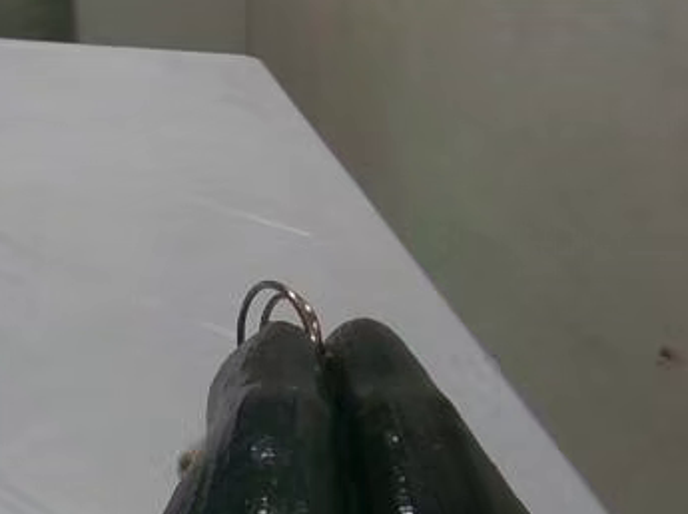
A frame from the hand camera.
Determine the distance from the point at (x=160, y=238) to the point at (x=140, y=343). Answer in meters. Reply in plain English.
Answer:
Just about 0.097 m.
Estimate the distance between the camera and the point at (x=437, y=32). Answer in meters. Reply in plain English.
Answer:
Maybe 0.819 m.
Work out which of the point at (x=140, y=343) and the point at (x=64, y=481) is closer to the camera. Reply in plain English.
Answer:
Pretty sure it's the point at (x=64, y=481).
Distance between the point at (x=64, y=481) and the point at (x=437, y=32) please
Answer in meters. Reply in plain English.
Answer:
That's roughly 0.672 m.
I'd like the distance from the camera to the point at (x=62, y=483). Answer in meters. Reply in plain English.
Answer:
Depth: 0.234 m.
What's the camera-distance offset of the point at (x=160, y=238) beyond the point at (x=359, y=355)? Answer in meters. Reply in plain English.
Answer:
Depth difference is 0.310 m.
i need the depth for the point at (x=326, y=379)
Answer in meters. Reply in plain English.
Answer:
It's 0.085 m away.
